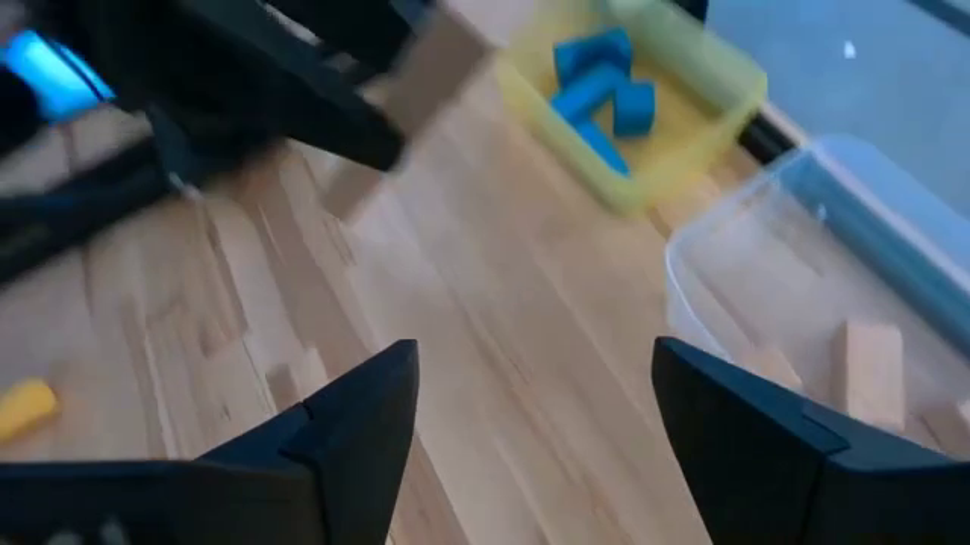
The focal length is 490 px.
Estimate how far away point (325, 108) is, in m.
0.142
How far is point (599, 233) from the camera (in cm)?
37.5
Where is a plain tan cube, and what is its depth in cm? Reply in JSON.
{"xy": [867, 377], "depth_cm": 28.8}
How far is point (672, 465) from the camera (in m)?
0.303
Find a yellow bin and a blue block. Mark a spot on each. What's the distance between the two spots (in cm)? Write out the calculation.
Yellow bin: pixel (708, 80), depth: about 37.4 cm
Blue block: pixel (603, 47), depth: about 40.9 cm
Gap across the image: about 8.3 cm
Depth gap = 40.9 - 37.4 = 3.5 cm
Total distance = sqrt(gap across the image^2 + depth gap^2) = sqrt(8.3^2 + 3.5^2) = 9.0 cm
